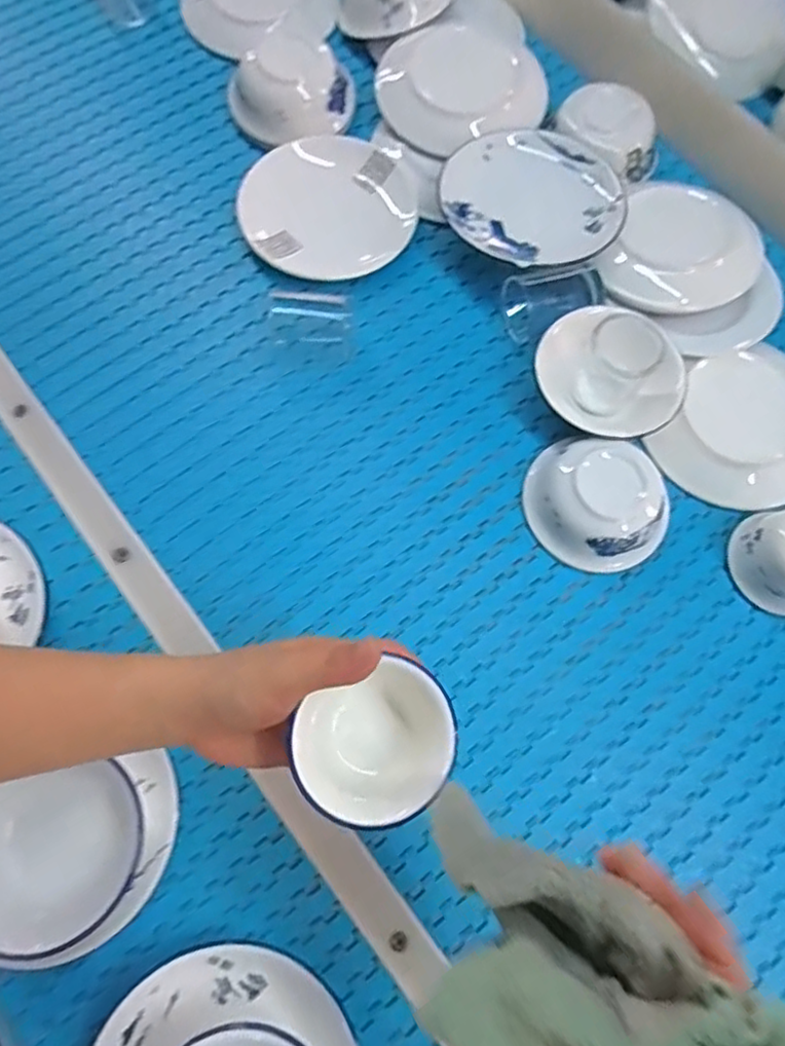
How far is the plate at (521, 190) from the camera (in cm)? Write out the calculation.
Edges: (439, 198), (627, 198)
Actual size ≈ 16.0 cm
Size in pixels = 627 - 439 = 188 px
Focal length ≈ 680 px
Depth = focal length * actual size / size in pixels = 680 * 16.0 / 188 = 57.9 cm
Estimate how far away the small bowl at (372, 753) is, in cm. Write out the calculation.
Edges: (383, 654), (383, 830)
Actual size ≈ 8.7 cm
Size in pixels = 830 - 654 = 176 px
Depth = focal length * actual size / size in pixels = 680 * 8.7 / 176 = 33.6 cm
